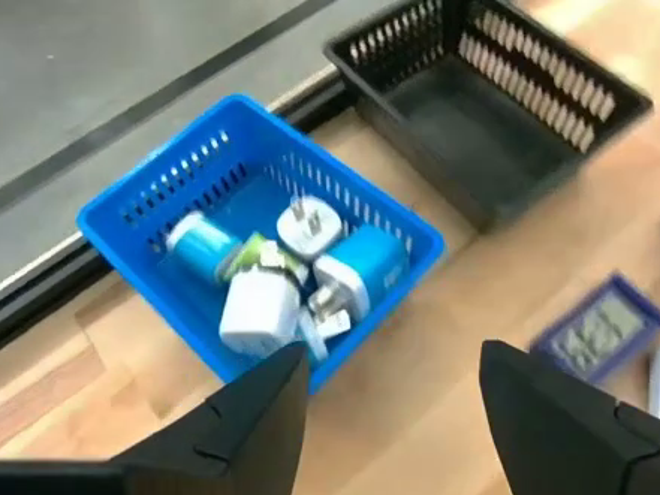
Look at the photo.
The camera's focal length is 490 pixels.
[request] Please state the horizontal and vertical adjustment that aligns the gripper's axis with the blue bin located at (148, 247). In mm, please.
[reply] 128 mm left; 24 mm down
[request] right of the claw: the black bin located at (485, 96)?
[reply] Yep
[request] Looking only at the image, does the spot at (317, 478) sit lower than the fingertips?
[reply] Yep
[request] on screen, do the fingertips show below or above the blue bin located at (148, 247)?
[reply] Below
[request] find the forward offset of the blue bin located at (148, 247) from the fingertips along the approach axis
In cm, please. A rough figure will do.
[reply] Roughly 17 cm
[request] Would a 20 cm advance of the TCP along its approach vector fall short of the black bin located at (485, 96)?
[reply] Yep
